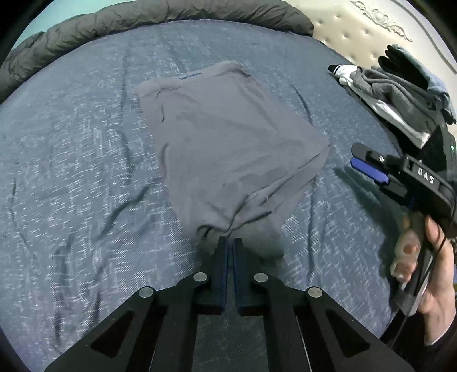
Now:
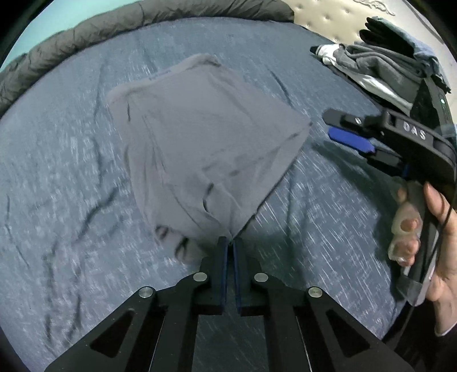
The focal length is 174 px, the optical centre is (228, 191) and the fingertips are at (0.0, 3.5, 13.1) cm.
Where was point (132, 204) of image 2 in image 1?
[165, 204]
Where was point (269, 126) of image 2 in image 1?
[294, 144]
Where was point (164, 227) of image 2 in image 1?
[205, 229]
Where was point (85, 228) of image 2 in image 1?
[110, 224]
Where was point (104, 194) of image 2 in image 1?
[134, 191]
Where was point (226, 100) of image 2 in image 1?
[255, 112]
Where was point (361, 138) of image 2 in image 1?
[379, 171]
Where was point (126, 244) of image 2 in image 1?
[158, 245]
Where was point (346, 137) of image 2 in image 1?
[366, 167]
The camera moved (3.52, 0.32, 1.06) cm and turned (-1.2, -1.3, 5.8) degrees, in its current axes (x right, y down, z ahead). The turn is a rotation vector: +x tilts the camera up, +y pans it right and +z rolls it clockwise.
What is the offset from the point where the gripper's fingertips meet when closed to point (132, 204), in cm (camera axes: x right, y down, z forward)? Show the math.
In image 1: (165, 204)
Lens distortion: too large to triangulate
Estimated depth ≈ 14.0 cm
Right of the camera ≈ -8.7 cm
Down from the camera ≈ 1.1 cm
Offset = (right, down, depth) - fingertips = (-8.7, 1.1, 14.0) - (0.0, 3.5, 13.1) = (-8.7, -2.4, 0.9) cm
Between the fingers? no
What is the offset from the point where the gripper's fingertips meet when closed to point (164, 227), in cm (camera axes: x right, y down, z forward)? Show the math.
In image 1: (205, 229)
Lens distortion: small
Corrected for the turn = (205, 229) rotated by (1.2, 1.3, -5.8) degrees = (213, 227)
Shift in x = 213 - 164 = 49 px
Pixels from centre = 213 - 228 = -15 px
Depth = (focal length × move right - pixels from centre × move ahead) / shift = (174 × 3.52 - (-15) × 1.06) / 49 = (612.48 - (-15.9)) / 49 = 628.38 / 49 = 12.8 cm
Right of the camera ≈ -5.0 cm
Down from the camera ≈ 2.8 cm
Offset = (right, down, depth) - fingertips = (-5.0, 2.8, 12.8) - (0.0, 3.5, 13.1) = (-5.0, -0.7, -0.3) cm
Between the fingers? maybe
